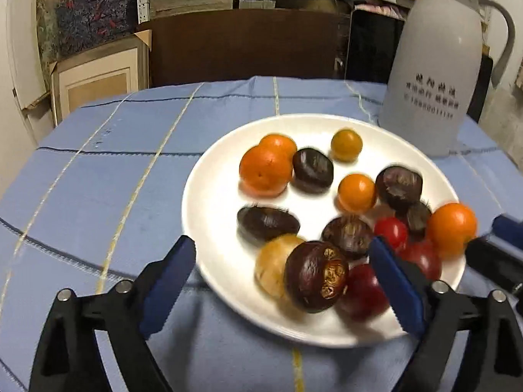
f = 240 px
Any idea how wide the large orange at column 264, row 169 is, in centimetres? 4.7
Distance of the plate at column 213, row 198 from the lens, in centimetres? 20.0
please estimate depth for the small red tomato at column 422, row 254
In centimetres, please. 13.2
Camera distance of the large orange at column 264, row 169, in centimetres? 19.6
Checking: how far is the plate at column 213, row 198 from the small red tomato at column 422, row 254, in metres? 0.172
